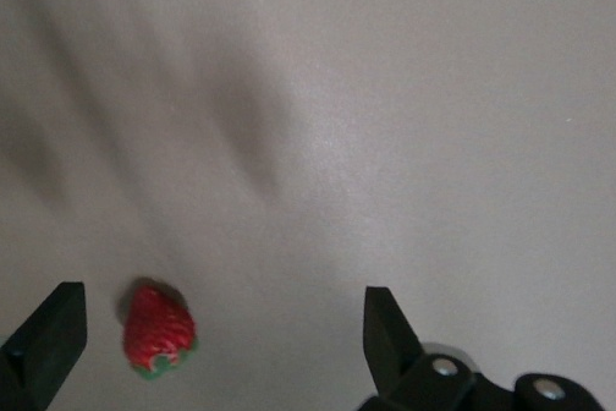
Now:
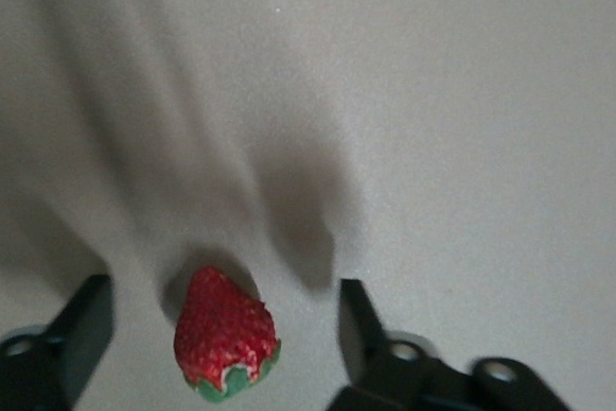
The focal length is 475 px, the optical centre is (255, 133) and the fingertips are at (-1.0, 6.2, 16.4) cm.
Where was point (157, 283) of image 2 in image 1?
[109, 301]
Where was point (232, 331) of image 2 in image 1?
[157, 332]
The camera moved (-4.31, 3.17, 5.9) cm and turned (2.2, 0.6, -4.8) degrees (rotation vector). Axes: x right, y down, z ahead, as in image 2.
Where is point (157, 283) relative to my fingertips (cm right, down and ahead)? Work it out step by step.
Same point in image 1: (109, 301)
Lens distortion: small
Corrected for the turn = (109, 301) rotated by (-2.2, -0.6, 4.8) degrees = (87, 309)
Disparity in x = 87 - 157 = -70 px
Pixels from centre = 87 - 255 = -168 px
Depth = (focal length * move right - pixels from centre * move ahead) / disparity = (475 * (-4.31) - (-168) * 5.9) / (-70) = (-2047.25 - (-991.2)) / (-70) = -1056.05 / (-70) = 15.1 cm
Right of the camera = (x - centre x) * depth / focal length = (157 - 255) * 15.1 / 475 = -3.1 cm
Down from the camera = (y - centre y) * depth / focal length = (283 - 133) * 15.1 / 475 = 4.8 cm
From the fingertips = (right, down, depth) - fingertips = (-3.1, 4.8, 15.1) - (-1.0, 6.2, 16.4) = (-2.1, -1.4, -1.3) cm
Would the fingertips close on that exact spot? maybe
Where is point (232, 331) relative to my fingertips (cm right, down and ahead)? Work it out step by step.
Same point in image 1: (157, 332)
Lens distortion: small
Corrected for the turn = (157, 332) rotated by (-2.2, -0.6, 4.8) degrees = (133, 345)
Disparity in x = 133 - 232 = -99 px
Pixels from centre = 133 - 255 = -122 px
Depth = (focal length * move right - pixels from centre * move ahead) / disparity = (475 * (-4.31) - (-122) * 5.9) / (-99) = (-2047.25 - (-719.8)) / (-99) = -1327.45 / (-99) = 13.4 cm
Right of the camera = (x - centre x) * depth / focal length = (232 - 255) * 13.4 / 475 = -0.6 cm
Down from the camera = (y - centre y) * depth / focal length = (331 - 133) * 13.4 / 475 = 5.6 cm
From the fingertips = (right, down, depth) - fingertips = (-0.6, 5.6, 13.4) - (-1.0, 6.2, 16.4) = (0.4, -0.6, -3.0) cm
Would the fingertips close on that exact spot? maybe
